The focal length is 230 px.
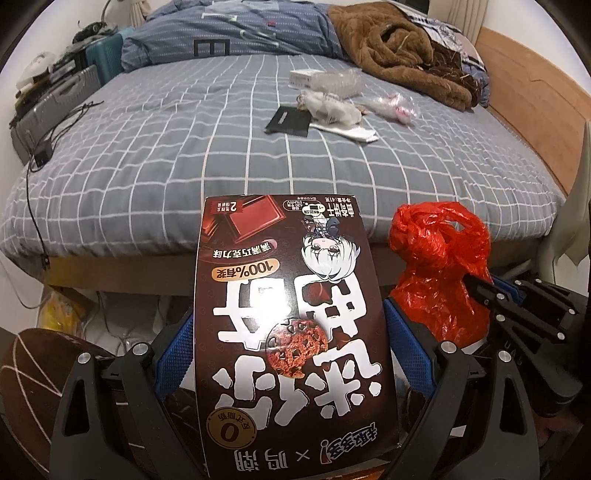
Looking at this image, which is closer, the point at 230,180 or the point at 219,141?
the point at 230,180

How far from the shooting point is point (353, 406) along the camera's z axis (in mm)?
75

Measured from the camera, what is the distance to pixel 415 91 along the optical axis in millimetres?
586

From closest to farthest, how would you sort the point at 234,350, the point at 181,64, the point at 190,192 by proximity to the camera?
1. the point at 234,350
2. the point at 190,192
3. the point at 181,64

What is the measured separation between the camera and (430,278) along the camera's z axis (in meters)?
0.170

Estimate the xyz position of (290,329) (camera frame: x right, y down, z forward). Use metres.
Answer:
(-0.001, 0.036, 0.091)

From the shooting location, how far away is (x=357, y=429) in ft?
0.227

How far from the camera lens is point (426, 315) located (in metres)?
0.166

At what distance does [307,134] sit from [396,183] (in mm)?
136

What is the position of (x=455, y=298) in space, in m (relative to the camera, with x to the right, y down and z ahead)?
(0.138, 0.047, 0.153)

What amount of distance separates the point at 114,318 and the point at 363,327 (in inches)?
33.94

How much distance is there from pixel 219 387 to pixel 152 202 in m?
0.224

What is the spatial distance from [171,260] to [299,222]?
255mm

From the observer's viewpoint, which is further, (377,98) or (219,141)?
(377,98)

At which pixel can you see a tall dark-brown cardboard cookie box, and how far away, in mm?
[292,321], 93 mm

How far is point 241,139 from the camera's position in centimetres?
26.1

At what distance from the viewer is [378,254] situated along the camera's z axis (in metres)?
0.333

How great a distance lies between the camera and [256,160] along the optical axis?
245 millimetres
